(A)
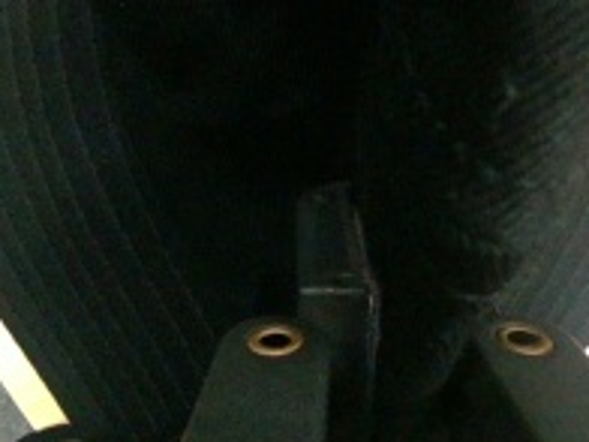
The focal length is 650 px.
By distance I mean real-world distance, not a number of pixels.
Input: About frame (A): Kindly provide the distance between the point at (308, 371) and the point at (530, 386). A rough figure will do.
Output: around 1 inch
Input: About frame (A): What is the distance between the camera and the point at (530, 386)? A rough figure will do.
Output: around 3 inches
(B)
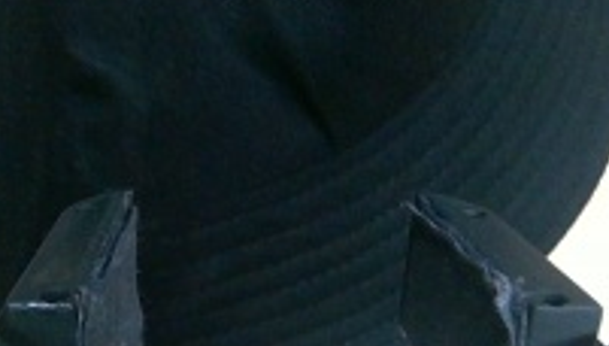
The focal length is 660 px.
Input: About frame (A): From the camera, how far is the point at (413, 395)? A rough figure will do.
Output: around 3 inches
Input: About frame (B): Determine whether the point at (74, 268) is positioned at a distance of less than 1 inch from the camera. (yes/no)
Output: no
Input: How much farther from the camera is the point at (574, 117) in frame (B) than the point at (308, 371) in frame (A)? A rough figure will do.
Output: 6 inches
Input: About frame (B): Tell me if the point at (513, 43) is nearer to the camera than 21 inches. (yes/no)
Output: yes
